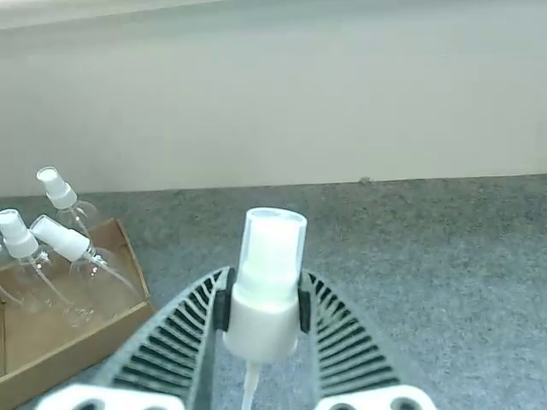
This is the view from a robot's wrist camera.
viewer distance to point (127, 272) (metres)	0.448
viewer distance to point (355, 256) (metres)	0.416
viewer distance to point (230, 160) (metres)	0.515
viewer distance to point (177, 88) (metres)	0.453
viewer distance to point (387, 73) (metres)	0.411
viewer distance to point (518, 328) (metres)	0.332
